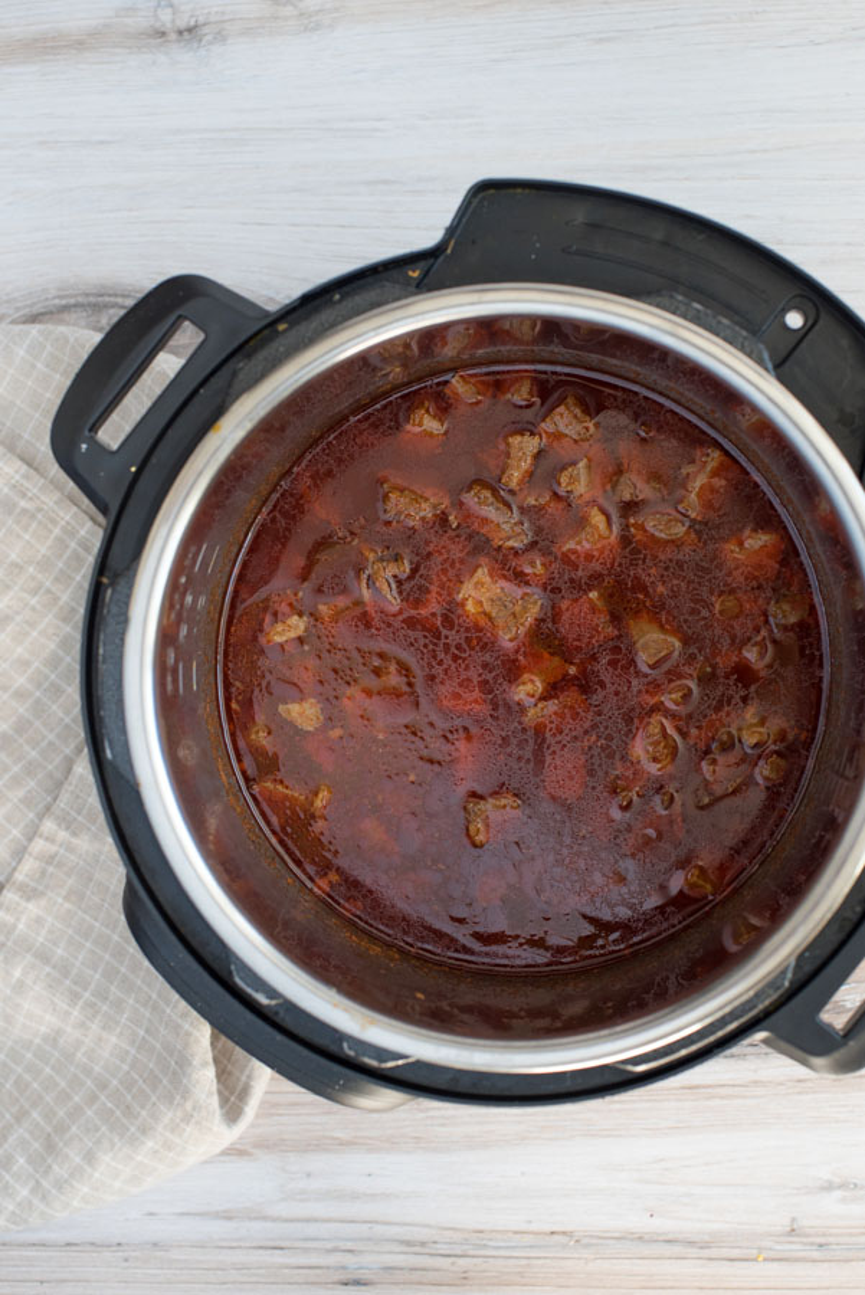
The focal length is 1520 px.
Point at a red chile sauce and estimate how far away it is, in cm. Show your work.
Position in the image: (520, 671)
Opposite edges: (261, 520), (783, 818)
Size in pixels = sqrt((783 - 261)^2 + (818 - 520)^2) = 601 px
Actual size: about 21.0 cm
Distance = focal length * actual size / size in pixels = 1520 * 21.0 / 601 = 53.1 cm
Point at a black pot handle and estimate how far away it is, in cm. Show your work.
Position in the image: (131, 364)
Opposite edges: (68, 474), (218, 284)
Size in pixels = sqrt((218 - 68)^2 + (474 - 284)^2) = 242 px
Actual size: about 7.7 cm
Distance = focal length * actual size / size in pixels = 1520 * 7.7 / 242 = 48.4 cm
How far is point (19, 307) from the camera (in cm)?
58.4
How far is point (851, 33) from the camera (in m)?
0.56
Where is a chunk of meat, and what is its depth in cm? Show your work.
Position in the image: (500, 605)
Opposite edges: (465, 582), (531, 625)
Size in pixels = sqrt((531 - 465)^2 + (625 - 582)^2) = 79 px
Actual size: about 2.7 cm
Distance = focal length * actual size / size in pixels = 1520 * 2.7 / 79 = 51.9 cm
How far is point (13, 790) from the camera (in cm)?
56.1
